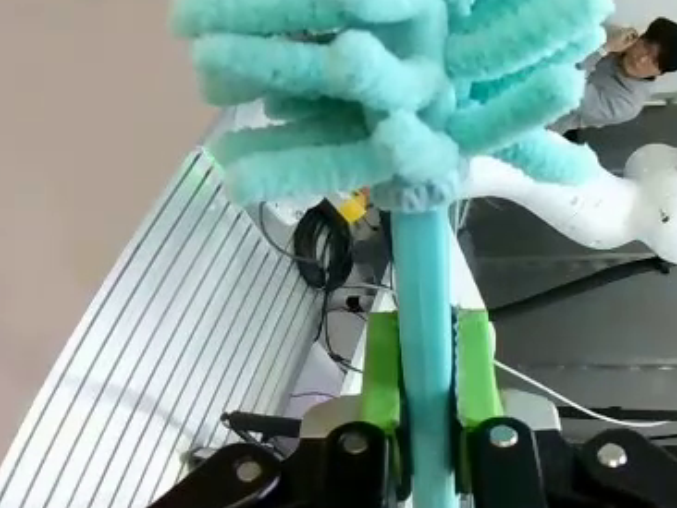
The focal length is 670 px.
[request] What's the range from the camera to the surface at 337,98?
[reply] 4.0in
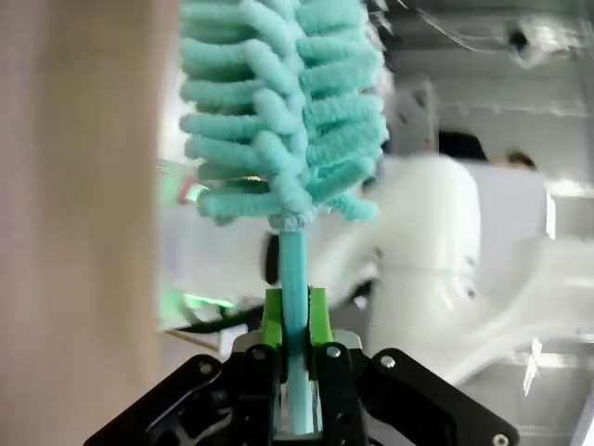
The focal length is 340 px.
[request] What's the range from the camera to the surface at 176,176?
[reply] 17.8in
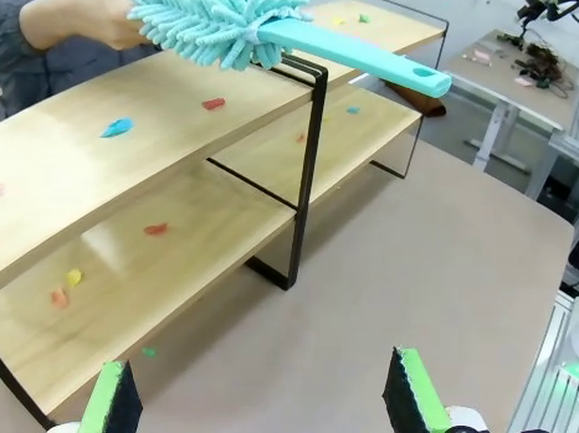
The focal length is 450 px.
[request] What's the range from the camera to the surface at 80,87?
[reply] 17.3in
